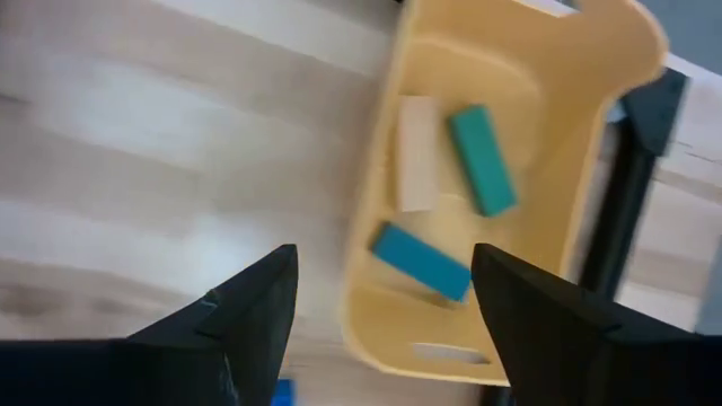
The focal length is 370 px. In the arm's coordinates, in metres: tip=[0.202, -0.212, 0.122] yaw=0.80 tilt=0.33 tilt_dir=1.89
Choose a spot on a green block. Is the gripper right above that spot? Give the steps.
Green block: pixel (484, 160)
Where the gripper would land: (363, 234)
Offset right in the image ≈ 0.092 m
Offset up in the image ≈ 0.036 m
Image right, in the arm's axes = (cos(yaw), sin(yaw)) = (cos(0.80), sin(0.80)) = (0.697, 0.717)
Image up, in the arm's axes = (-sin(yaw), cos(yaw)) = (-0.717, 0.697)
Move = offset right * image right + offset up * image up = 0.092 * (0.697, 0.717) + 0.036 * (-0.717, 0.697) = (0.038, 0.091) m
Goal = tip + move = (0.202, -0.212) + (0.038, 0.091) = (0.240, -0.121) m
Length of the move = sqrt(0.038^2 + 0.091^2) = 0.099 m
Lined up (within 0.02 m)? 0.099 >= 0.02, so no
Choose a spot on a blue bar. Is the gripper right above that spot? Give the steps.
Blue bar: pixel (420, 262)
Where the gripper would land: (363, 234)
Offset right in the image ≈ 0.048 m
Offset up in the image ≈ -0.030 m
Image right, in the arm's axes = (cos(yaw), sin(yaw)) = (cos(0.80), sin(0.80)) = (0.697, 0.717)
Image up, in the arm's axes = (-sin(yaw), cos(yaw)) = (-0.717, 0.697)
Move = offset right * image right + offset up * image up = 0.048 * (0.697, 0.717) + (-0.030) * (-0.717, 0.697) = (0.055, 0.014) m
Goal = tip + move = (0.202, -0.212) + (0.055, 0.014) = (0.257, -0.198) m
Length of the move = sqrt(0.055^2 + 0.014^2) = 0.057 m
Lined up (within 0.02 m)? 0.057 >= 0.02, so no
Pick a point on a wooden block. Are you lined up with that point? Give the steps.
Wooden block: pixel (416, 152)
Where the gripper would land: (363, 234)
Offset right in the image ≈ 0.045 m
Offset up in the image ≈ 0.041 m
Image right, in the arm's axes = (cos(yaw), sin(yaw)) = (cos(0.80), sin(0.80)) = (0.697, 0.717)
Image up, in the arm's axes = (-sin(yaw), cos(yaw)) = (-0.717, 0.697)
Move = offset right * image right + offset up * image up = 0.045 * (0.697, 0.717) + 0.041 * (-0.717, 0.697) = (0.002, 0.061) m
Goal = tip + move = (0.202, -0.212) + (0.002, 0.061) = (0.204, -0.151) m
Length of the move = sqrt(0.002^2 + 0.061^2) = 0.061 m
Lined up (within 0.02 m)? 0.061 >= 0.02, so no
